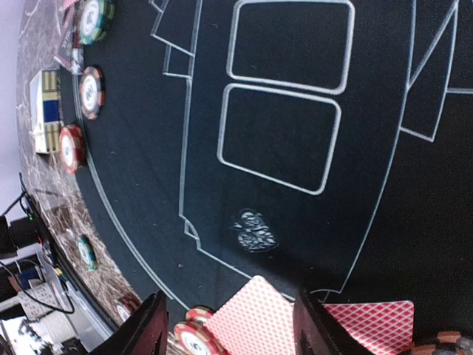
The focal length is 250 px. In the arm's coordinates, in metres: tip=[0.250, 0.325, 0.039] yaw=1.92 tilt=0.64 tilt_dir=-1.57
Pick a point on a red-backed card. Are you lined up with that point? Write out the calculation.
Red-backed card: pixel (255, 318)
Going straight down, the gripper lands at: (256, 282)
Gap right in the picture ≈ 0.002 m
Gap up in the picture ≈ -0.024 m
Picture right, in the arm's axes = (cos(yaw), sin(yaw)) = (cos(1.92), sin(1.92)) = (-0.342, 0.940)
Picture up, in the arm's axes = (-sin(yaw), cos(yaw)) = (-0.940, -0.342)
Move = gap right · picture right + gap up · picture up = 0.002 · (-0.342, 0.940) + (-0.024) · (-0.940, -0.342) = (0.022, 0.010) m
New position = tip + move = (0.250, 0.325) + (0.022, 0.010) = (0.272, 0.335) m
Length of the move = √(0.022² + 0.010²) = 0.024 m
Lined up (within 0.02 m)? 0.024 ≥ 0.02, so no
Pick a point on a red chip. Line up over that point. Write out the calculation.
Red chip: pixel (194, 342)
Going straight down, the gripper lands at: (256, 282)
Gap right in the picture ≈ -0.038 m
Gap up in the picture ≈ -0.065 m
Picture right, in the arm's axes = (cos(yaw), sin(yaw)) = (cos(1.92), sin(1.92)) = (-0.342, 0.940)
Picture up, in the arm's axes = (-sin(yaw), cos(yaw)) = (-0.940, -0.342)
Move = gap right · picture right + gap up · picture up = -0.038 · (-0.342, 0.940) + (-0.065) · (-0.940, -0.342) = (0.074, -0.013) m
New position = tip + move = (0.250, 0.325) + (0.074, -0.013) = (0.324, 0.312) m
Length of the move = √(0.074² + (-0.013)²) = 0.075 m
Lined up already (within 0.02 m)? 0.075 ≥ 0.02, so no
